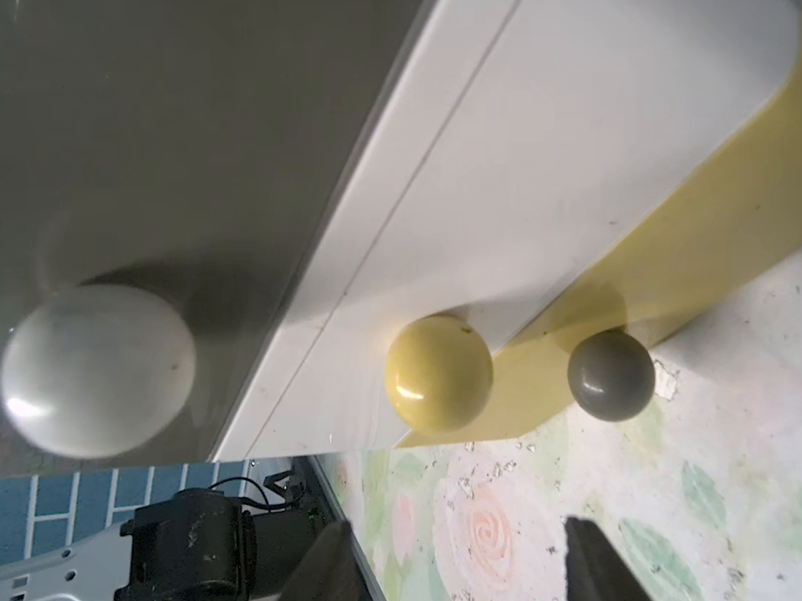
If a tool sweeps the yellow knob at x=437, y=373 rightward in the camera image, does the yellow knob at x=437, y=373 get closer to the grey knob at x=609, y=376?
yes
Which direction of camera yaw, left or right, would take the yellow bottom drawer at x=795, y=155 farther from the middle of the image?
left
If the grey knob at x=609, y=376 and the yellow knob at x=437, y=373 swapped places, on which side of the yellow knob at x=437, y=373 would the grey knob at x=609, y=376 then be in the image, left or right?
left
